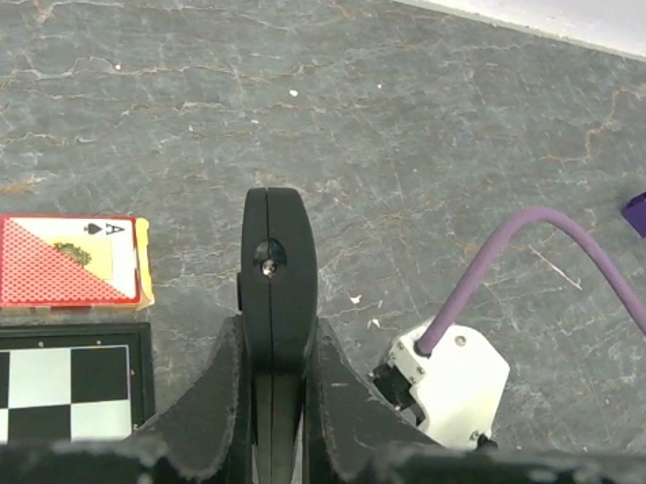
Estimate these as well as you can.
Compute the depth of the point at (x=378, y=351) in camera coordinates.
That's 18.8 inches.

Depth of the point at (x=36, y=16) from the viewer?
Depth: 18.6 inches.

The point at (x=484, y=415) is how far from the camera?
11.9 inches or so.

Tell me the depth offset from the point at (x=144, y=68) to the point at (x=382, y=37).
Around 5.3 inches deeper.

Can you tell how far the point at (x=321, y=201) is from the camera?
It's roughly 20.2 inches from the lens.

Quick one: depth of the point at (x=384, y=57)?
Roughly 24.3 inches.

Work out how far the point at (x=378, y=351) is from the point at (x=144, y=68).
Straight line: 12.1 inches.

